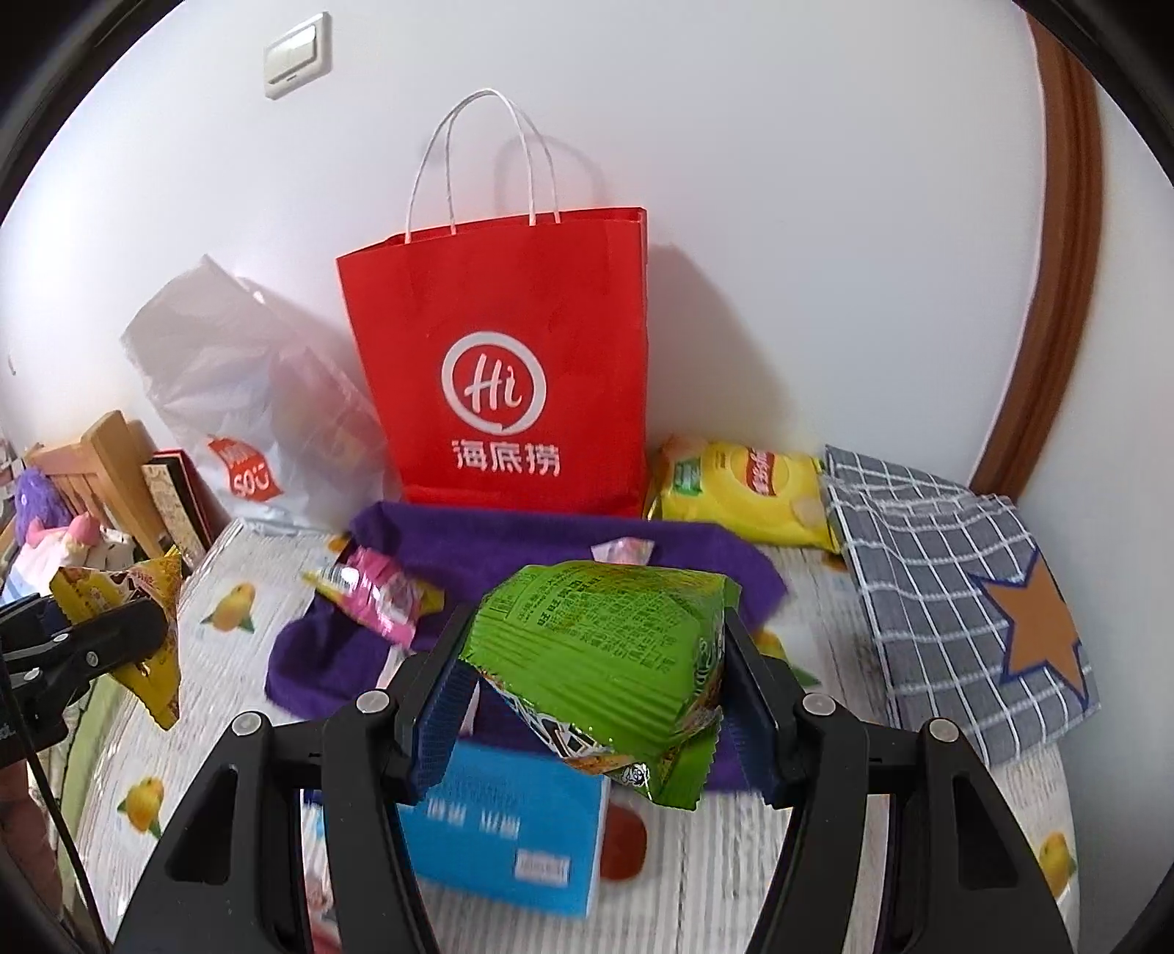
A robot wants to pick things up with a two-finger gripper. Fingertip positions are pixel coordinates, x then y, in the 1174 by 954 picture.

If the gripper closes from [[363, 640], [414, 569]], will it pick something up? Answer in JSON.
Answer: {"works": true}

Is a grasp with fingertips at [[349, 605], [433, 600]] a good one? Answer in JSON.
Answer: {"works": false, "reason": "finger_hits_object"}

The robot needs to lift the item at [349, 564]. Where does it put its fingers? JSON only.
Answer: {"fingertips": [[350, 636], [403, 561]]}

